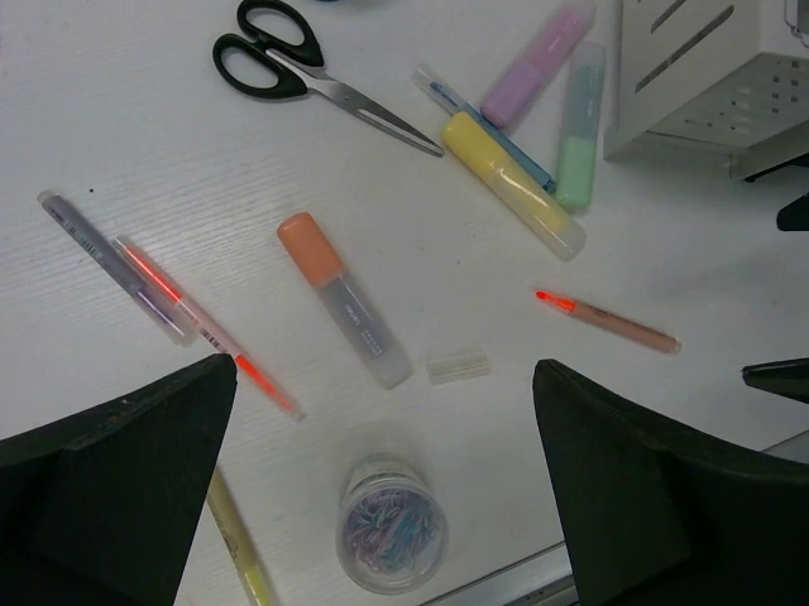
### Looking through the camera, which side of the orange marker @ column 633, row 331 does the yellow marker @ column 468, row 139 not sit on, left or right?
right

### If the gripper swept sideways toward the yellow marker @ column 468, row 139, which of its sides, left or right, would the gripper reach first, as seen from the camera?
left

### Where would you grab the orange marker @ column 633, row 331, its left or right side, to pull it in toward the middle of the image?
left

